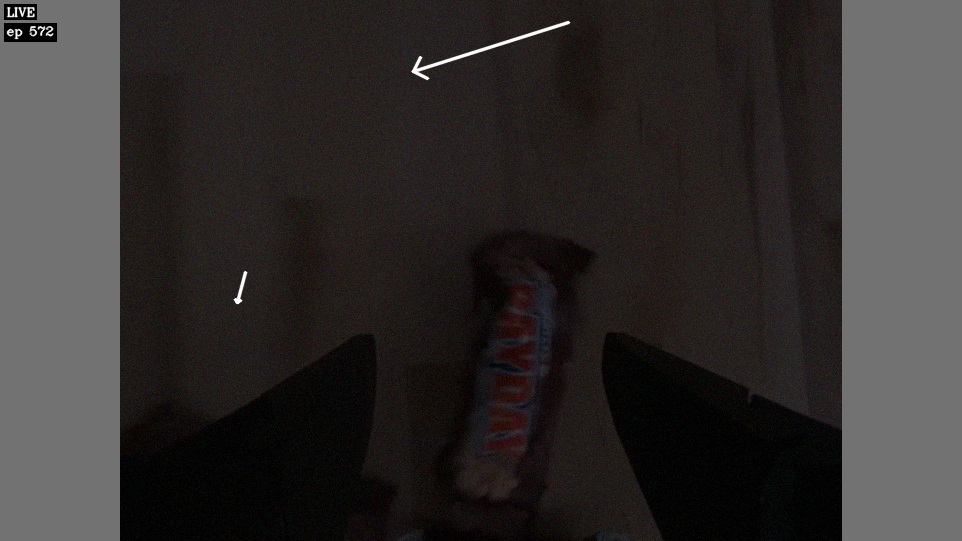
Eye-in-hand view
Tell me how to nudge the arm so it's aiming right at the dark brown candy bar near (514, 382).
0.9 centimetres right, then 2.7 centimetres down

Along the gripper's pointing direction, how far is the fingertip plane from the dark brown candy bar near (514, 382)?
2.9 centimetres

